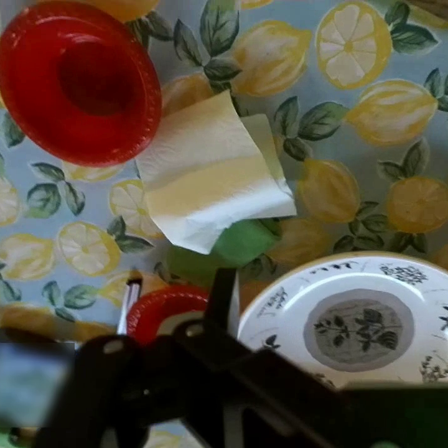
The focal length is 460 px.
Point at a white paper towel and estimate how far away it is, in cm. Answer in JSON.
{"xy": [207, 163], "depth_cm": 46.3}
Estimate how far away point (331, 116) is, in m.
0.48
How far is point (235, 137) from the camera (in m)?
0.45
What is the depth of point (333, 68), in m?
0.46
